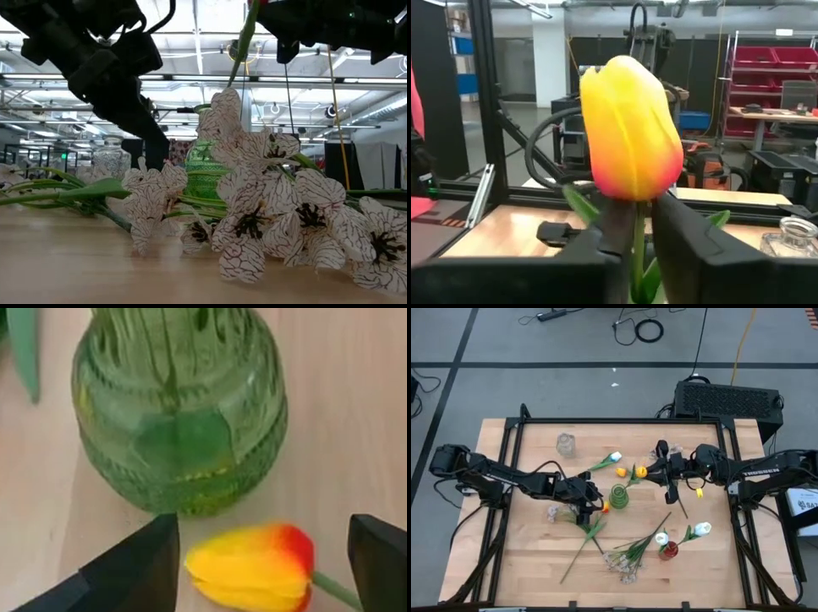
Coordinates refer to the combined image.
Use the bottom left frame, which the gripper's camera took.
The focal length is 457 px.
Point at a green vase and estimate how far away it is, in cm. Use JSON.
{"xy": [171, 374], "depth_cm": 12.4}
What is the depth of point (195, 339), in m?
0.12
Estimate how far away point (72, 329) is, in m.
0.24
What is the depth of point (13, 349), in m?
0.23
